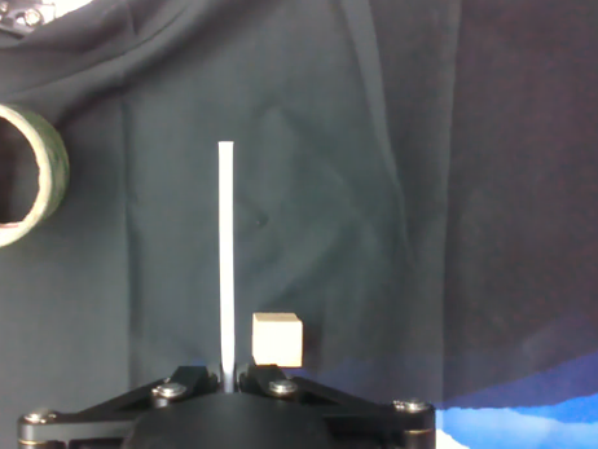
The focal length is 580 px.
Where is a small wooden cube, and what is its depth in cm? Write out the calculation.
Position in the image: (276, 326)
Edges: (253, 340), (302, 340)
Size in the image = 302 - 253 = 49 px
Physical size ≈ 3.3 cm
Depth = focal length * physical size / size in the image = 580 * 3.3 / 49 = 39.1 cm
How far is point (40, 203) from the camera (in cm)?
34.4
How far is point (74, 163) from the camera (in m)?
0.404
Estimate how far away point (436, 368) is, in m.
0.424
